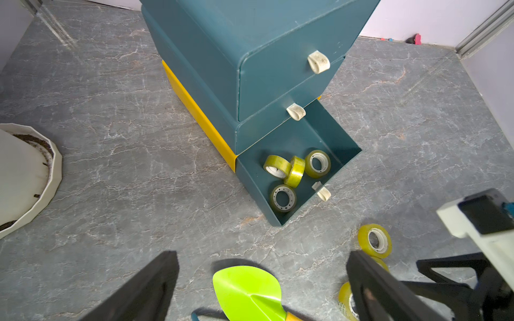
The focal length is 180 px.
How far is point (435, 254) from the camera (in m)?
0.317
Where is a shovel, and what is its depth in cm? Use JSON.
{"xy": [247, 289], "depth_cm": 25.4}
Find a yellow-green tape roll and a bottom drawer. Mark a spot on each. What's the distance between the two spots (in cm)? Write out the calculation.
Yellow-green tape roll: pixel (277, 166), depth ≈ 28.7 cm
Bottom drawer: pixel (295, 138), depth ≈ 35.8 cm
Offset across the image ≈ 6.5 cm
Depth offset = 35.8 − 28.7 = 7.1 cm
Distance = √(offset across the image² + depth offset²) = √(6.5² + 7.1²) = 9.6 cm
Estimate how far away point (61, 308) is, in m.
0.226
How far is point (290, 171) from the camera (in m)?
0.290
